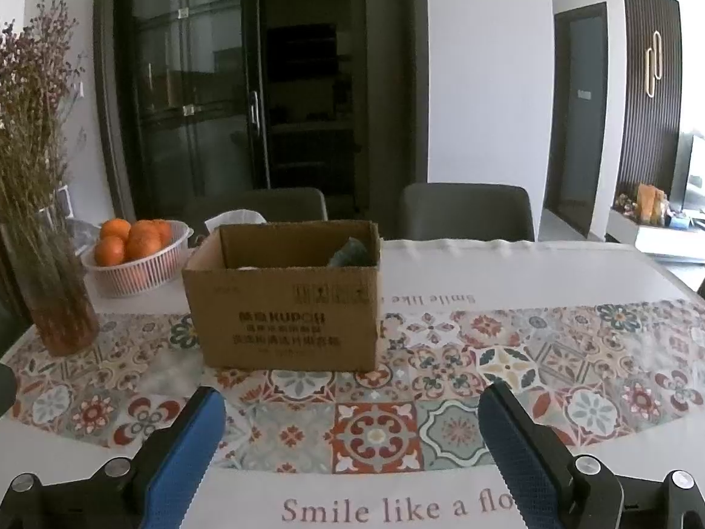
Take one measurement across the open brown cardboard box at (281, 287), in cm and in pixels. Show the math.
Real size ≈ 21.0 cm
Edge pixels: (279, 370), (283, 221)
Apparent size = √((283 − 279)² + (370 − 221)²) = 149 px
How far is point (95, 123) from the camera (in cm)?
141.3
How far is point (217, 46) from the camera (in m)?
1.38
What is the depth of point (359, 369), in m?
0.47
